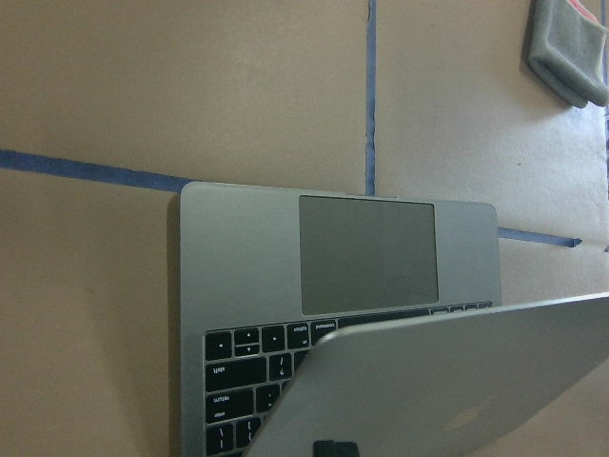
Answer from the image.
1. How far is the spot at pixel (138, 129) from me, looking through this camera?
The depth is 0.27 meters.
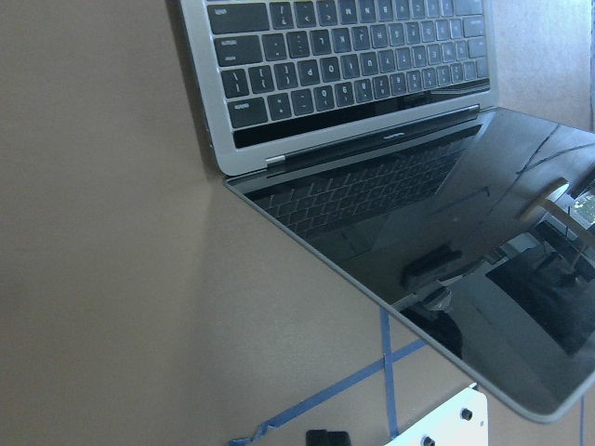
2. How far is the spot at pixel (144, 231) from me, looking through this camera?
The depth is 0.25 meters.
